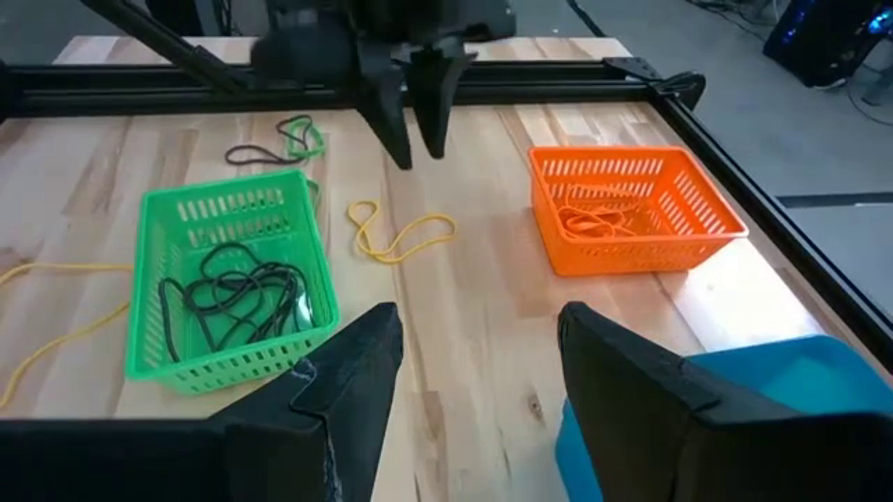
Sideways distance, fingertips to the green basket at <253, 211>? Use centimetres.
Left: 16.2 centimetres.

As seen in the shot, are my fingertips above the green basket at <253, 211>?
No.

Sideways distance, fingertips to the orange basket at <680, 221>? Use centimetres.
Right: 20.2 centimetres.

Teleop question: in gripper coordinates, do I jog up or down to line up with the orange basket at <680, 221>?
Down.

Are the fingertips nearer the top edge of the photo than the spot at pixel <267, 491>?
Yes.

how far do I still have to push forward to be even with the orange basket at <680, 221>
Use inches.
11.6 inches.

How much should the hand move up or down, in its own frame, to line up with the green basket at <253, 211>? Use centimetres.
Down: 4.4 centimetres.

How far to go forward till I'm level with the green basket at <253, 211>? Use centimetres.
24.9 centimetres.

